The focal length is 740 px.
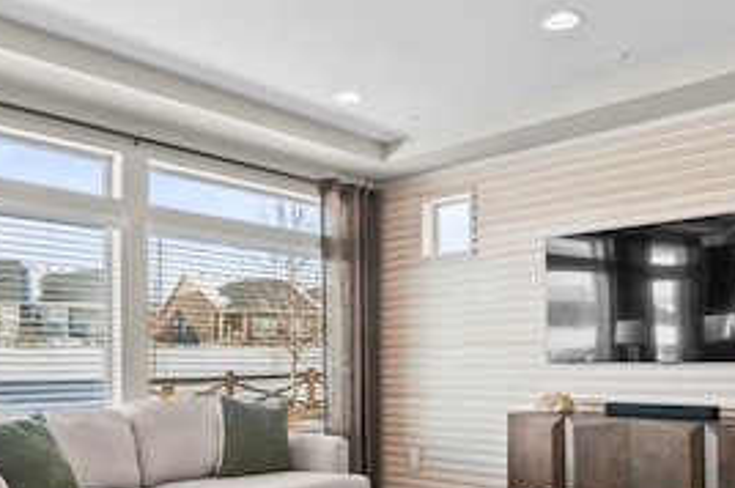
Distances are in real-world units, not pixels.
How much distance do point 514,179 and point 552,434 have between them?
5.92ft

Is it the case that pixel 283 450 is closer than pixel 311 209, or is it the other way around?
pixel 283 450

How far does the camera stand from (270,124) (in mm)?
4644

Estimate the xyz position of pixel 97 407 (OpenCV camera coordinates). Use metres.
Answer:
(-1.59, 0.97, 4.16)

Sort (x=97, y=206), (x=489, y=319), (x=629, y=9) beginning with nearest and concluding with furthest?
(x=629, y=9)
(x=97, y=206)
(x=489, y=319)

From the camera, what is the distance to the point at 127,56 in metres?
3.92

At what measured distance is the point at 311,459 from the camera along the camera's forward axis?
4183mm

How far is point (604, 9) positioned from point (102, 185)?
2.83m

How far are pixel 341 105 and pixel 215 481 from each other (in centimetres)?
237

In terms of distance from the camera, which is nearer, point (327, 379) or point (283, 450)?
point (283, 450)

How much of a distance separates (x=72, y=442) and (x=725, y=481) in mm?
3235

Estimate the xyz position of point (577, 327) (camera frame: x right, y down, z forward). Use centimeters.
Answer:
(128, 54, 459)

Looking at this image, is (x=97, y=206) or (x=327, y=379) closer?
(x=97, y=206)

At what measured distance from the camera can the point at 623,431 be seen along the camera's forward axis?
3.94 metres

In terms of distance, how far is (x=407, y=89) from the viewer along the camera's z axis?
4.44m

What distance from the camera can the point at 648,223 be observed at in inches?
174

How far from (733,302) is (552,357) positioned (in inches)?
43.0

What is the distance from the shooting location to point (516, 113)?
186 inches

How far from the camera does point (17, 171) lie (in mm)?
3996

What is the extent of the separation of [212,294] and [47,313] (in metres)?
1.16

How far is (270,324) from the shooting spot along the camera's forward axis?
5.31m

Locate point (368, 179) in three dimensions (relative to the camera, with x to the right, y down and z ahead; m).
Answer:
(0.00, -0.45, 5.85)

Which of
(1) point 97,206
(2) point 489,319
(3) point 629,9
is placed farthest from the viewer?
(2) point 489,319
